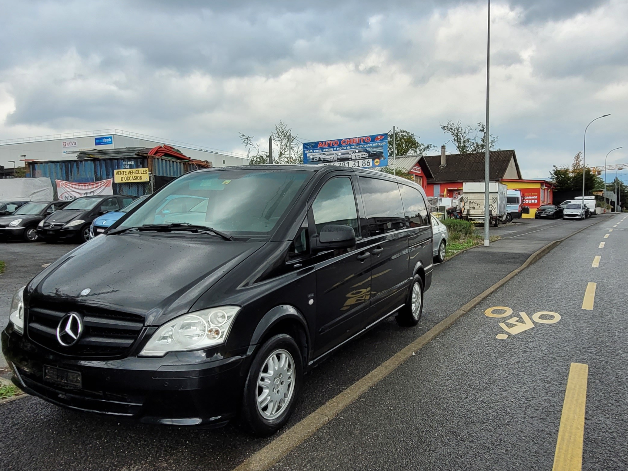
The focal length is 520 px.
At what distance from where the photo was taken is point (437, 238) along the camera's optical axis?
11795 mm

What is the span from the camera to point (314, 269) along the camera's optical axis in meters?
3.87

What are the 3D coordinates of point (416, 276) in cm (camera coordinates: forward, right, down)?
(614, 124, 49)

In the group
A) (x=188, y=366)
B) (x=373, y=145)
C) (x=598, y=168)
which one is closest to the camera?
(x=188, y=366)

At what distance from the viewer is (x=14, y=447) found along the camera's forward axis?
3.30m

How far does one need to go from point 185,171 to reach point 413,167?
58.7 feet

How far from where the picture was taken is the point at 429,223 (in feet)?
22.8

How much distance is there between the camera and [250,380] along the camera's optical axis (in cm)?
316

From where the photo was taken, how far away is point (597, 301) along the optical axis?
23.7 ft

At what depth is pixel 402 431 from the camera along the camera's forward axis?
3392 millimetres

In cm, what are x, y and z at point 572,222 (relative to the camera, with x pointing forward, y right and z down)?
(3549, 1822, -91)

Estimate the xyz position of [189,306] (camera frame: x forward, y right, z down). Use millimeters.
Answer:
(3018, -700, 406)

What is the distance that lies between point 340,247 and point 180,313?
159 centimetres

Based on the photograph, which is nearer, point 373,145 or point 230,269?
point 230,269

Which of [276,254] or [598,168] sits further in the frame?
[598,168]

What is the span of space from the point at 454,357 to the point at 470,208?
88.6 feet

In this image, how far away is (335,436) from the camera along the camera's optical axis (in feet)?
11.0

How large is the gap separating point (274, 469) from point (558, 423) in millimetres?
1936

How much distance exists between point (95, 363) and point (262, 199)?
1.69 metres

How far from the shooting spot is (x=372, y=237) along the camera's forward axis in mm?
4911

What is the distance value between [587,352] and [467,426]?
7.26 ft

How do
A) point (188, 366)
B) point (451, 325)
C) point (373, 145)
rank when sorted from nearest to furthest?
point (188, 366) < point (451, 325) < point (373, 145)

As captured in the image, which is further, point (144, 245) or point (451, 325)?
point (451, 325)
